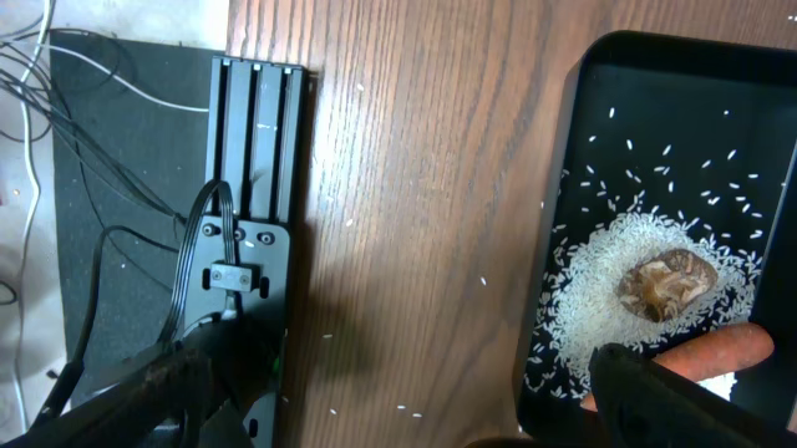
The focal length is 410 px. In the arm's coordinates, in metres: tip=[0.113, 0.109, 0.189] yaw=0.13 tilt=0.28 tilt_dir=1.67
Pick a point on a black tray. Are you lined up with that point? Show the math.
Black tray: pixel (701, 95)
Going straight down, the gripper lands at: (398, 223)
Gap right in the picture ≈ 0.204 m
Gap up in the picture ≈ 0.089 m
Picture right, in the arm's axes = (cos(yaw), sin(yaw)) = (cos(0.13), sin(0.13)) = (0.992, 0.130)
Picture up, in the arm's axes = (-sin(yaw), cos(yaw)) = (-0.130, 0.992)
Move = gap right × picture right + gap up × picture up = 0.204 × (0.992, 0.130) + 0.089 × (-0.130, 0.992) = (0.191, 0.115) m
Target = tip + move = (0.113, 0.109) + (0.191, 0.115) = (0.304, 0.224) m
Distance to move = √(0.191² + 0.115²) = 0.223 m
Lined up (within 0.02 m)? 0.223 ≥ 0.02, so no
